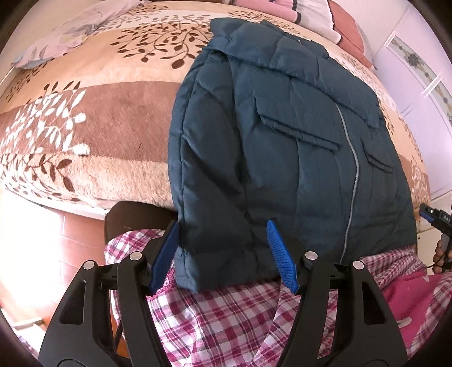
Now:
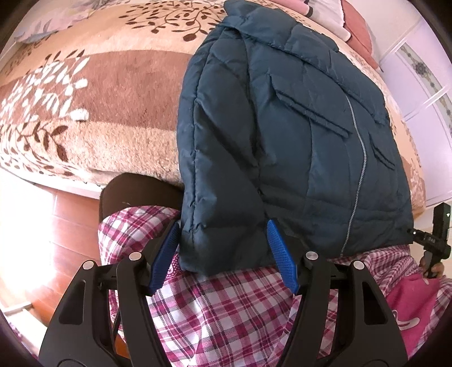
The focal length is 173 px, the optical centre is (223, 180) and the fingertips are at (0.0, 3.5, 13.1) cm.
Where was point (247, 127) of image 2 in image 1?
[231, 156]
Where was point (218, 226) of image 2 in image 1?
[206, 251]
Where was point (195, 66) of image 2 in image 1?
[181, 99]
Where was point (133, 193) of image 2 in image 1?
[134, 218]
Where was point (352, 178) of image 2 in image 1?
[343, 190]
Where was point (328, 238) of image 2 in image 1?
[321, 250]
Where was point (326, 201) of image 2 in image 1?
[316, 215]
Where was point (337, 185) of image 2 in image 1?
[327, 199]
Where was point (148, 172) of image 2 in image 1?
[147, 201]
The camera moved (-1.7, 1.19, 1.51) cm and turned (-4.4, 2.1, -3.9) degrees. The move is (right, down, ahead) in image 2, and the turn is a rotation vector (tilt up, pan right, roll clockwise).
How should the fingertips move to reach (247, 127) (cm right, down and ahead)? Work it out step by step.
Same point in image 1: (231, 156)
Lens distortion: small
Without the rotation = (231, 156) rotated by (4.4, -2.1, 3.9) degrees = (227, 143)
Parallax in x = 227 - 247 = -20 px
Pixels from centre = 227 - 223 = 4 px
Depth = (focal length * move right - pixels from centre * move ahead) / parallax = (173 * (-1.7) - 4 * 1.51) / (-20) = (-294.1 - 6.04) / (-20) = -300.14 / (-20) = 15.0 cm
Right of the camera ≈ 2.2 cm
Down from the camera ≈ -4.8 cm
From the fingertips = (right, down, depth) - fingertips = (2.2, -4.8, 15.0) - (0.0, 3.5, 13.1) = (2.2, -8.3, 1.9) cm
Between the fingers? no
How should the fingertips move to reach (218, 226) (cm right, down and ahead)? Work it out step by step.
Same point in image 1: (206, 251)
Lens distortion: small
Without the rotation = (206, 251) rotated by (4.4, -2.1, 3.9) degrees = (196, 235)
Parallax in x = 196 - 218 = -22 px
Pixels from centre = 196 - 223 = -27 px
Depth = (focal length * move right - pixels from centre * move ahead) / parallax = (173 * (-1.7) - (-27) * 1.51) / (-22) = (-294.1 - (-40.77)) / (-22) = -253.33 / (-22) = 11.5 cm
Right of the camera = (x - centre x) * depth / focal length = (218 - 223) * 11.5 / 173 = -0.3 cm
Down from the camera = (y - centre y) * depth / focal length = (226 - 180) * 11.5 / 173 = 3.1 cm
From the fingertips = (right, down, depth) - fingertips = (-0.3, 3.1, 11.5) - (0.0, 3.5, 13.1) = (-0.3, -0.4, -1.6) cm
Between the fingers? yes
